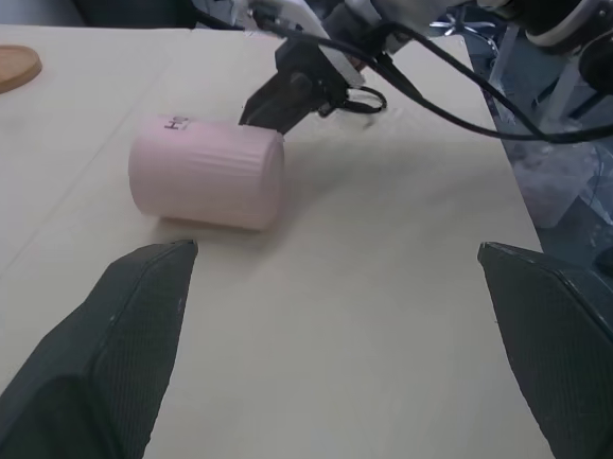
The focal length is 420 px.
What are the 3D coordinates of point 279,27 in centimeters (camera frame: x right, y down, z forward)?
(-1.8, -13.9, 28.4)

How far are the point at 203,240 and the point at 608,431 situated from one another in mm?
298

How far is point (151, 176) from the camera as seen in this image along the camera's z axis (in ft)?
0.99

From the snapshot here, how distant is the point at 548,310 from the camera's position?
7.4 cm

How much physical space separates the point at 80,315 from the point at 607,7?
0.36 meters

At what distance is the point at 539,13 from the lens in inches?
11.36

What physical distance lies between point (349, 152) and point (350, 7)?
13.9cm

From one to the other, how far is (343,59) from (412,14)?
0.189 feet

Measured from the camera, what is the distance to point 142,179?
0.997 ft

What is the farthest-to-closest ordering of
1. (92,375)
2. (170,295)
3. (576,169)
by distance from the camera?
(576,169) → (170,295) → (92,375)

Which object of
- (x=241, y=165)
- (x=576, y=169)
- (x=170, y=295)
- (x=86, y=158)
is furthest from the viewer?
(x=576, y=169)

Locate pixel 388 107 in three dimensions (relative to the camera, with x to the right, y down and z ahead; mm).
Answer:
(92, -136, 464)

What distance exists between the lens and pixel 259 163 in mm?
285

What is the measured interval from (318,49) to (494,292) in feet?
0.84

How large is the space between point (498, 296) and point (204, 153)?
24.1 centimetres

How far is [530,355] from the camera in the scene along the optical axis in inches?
3.08

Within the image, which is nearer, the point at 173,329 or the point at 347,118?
the point at 173,329

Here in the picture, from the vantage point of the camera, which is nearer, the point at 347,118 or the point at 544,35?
the point at 544,35

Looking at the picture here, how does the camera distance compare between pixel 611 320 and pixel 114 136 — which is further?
pixel 114 136

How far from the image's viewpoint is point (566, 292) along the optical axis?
0.230ft

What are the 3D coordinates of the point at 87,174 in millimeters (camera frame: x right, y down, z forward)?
(-212, -54, 404)

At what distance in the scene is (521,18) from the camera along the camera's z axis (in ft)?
0.97

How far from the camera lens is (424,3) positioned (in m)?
0.29
